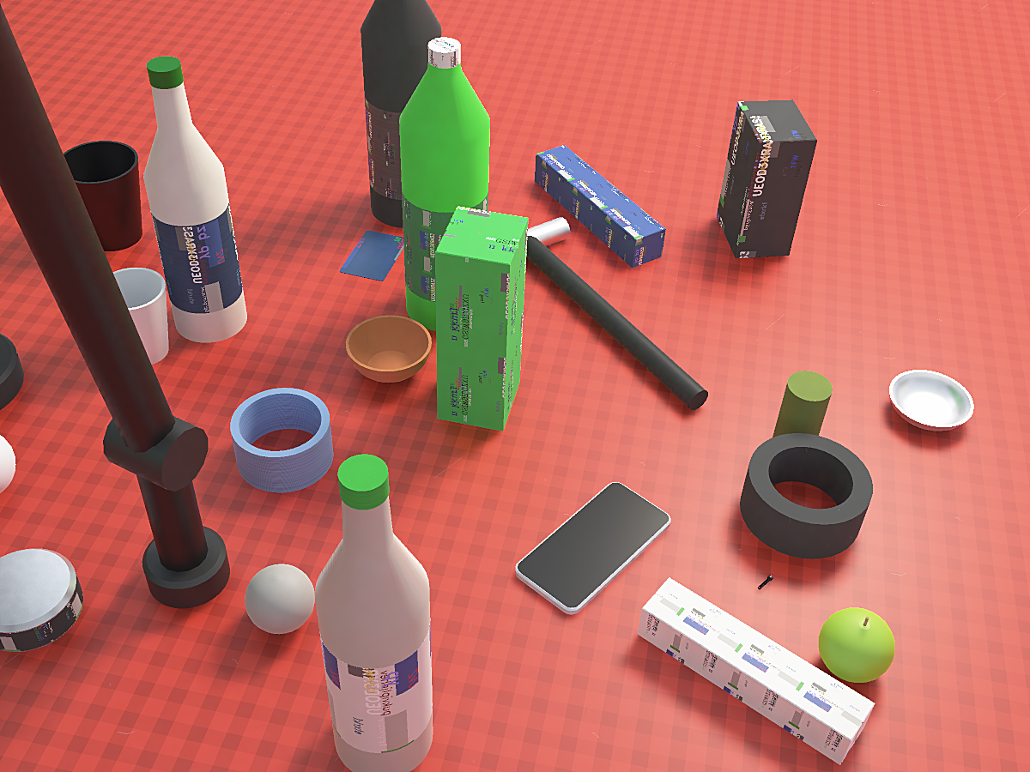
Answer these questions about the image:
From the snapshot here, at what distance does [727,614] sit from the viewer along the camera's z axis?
95.0 centimetres

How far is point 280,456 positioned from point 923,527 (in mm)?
594

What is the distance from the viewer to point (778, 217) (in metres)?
1.334

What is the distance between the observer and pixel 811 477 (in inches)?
43.41

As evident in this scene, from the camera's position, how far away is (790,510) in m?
1.021

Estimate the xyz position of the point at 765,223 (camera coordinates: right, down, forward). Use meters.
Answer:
(0.288, -0.187, 1.337)

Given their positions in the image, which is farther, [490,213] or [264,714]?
[490,213]

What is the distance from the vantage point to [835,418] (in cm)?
117.7

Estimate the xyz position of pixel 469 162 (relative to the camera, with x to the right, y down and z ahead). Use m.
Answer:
(-0.043, -0.215, 1.117)

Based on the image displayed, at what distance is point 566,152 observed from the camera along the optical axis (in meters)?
1.447

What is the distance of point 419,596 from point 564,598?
0.846 ft

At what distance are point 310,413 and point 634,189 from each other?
0.567m

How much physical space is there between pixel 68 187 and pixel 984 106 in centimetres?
137.2

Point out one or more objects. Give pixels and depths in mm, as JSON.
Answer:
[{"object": "cylinder", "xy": [803, 404], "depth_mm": 1089}]

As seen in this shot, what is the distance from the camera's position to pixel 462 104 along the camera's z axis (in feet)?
3.576

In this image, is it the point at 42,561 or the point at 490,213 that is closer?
the point at 42,561

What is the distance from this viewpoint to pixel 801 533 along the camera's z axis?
1022mm

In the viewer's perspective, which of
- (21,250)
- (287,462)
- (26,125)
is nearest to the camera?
(26,125)
